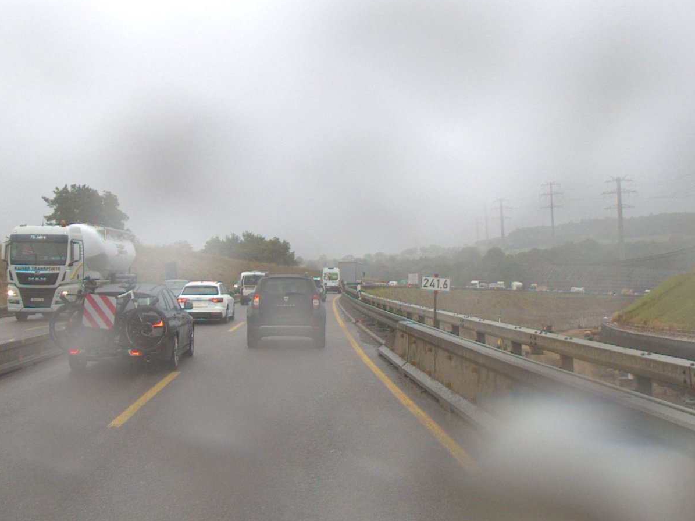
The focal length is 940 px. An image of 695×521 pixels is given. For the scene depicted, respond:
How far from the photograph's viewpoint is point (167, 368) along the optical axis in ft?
46.6

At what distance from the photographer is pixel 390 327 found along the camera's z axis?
16930mm

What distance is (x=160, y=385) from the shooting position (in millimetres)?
14035

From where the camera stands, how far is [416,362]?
47.9 feet

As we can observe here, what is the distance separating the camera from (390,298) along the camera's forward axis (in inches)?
670

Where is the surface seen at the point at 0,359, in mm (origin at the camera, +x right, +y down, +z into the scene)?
(-5114, 1392, 13576)

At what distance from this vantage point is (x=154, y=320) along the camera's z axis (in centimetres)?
1437

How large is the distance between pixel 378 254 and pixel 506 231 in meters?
2.30

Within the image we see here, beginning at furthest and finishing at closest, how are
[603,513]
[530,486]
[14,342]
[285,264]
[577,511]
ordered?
[285,264]
[14,342]
[530,486]
[577,511]
[603,513]

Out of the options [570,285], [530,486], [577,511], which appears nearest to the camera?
[577,511]

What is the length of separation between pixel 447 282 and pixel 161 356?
214 inches

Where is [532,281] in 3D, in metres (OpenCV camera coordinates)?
(3.25, 0.36, 16.76)

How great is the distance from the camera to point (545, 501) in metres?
7.00

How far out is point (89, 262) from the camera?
37443 mm

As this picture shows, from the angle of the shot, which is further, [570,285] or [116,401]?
[570,285]

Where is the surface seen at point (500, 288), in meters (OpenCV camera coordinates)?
(2.70, 0.47, 16.78)

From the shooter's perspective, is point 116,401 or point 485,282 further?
point 485,282

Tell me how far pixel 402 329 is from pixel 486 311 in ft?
5.00

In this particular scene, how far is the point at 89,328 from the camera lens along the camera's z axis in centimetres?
1401

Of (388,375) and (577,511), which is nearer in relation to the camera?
(577,511)

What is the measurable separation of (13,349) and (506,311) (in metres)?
8.55

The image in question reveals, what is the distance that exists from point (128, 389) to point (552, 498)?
844 cm

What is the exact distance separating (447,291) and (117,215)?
6.17 meters
